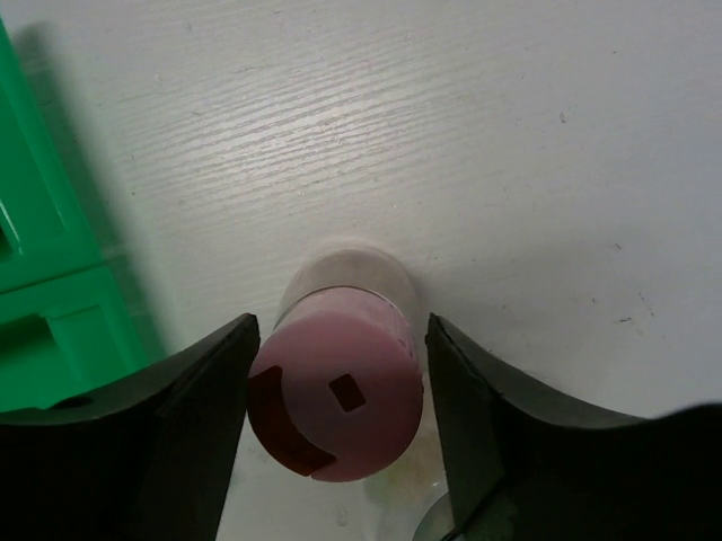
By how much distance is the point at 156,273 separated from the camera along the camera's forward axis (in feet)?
0.716

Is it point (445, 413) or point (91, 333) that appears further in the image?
point (91, 333)

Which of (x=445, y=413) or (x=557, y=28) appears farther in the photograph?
(x=557, y=28)

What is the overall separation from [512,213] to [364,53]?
10.1 cm

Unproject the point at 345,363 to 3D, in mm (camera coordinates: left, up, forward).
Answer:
(4, -22, 113)

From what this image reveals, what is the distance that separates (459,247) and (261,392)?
130 mm

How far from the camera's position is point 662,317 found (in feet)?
0.705

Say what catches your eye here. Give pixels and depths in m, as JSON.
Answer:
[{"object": "pink-capped bottle", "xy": [336, 395], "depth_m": 0.114}]

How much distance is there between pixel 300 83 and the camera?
20.3 centimetres

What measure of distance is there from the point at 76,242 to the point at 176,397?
13.2cm

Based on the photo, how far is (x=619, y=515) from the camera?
47 mm

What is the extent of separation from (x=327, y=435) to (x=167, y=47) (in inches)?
7.44

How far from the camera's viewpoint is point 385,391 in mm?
113

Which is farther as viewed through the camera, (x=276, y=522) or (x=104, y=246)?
(x=276, y=522)

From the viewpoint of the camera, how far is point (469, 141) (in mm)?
205

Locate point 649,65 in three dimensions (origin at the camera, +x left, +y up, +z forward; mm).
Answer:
(-130, 96, 198)

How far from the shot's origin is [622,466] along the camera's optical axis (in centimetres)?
4.6

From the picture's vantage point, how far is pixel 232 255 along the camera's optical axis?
0.708ft
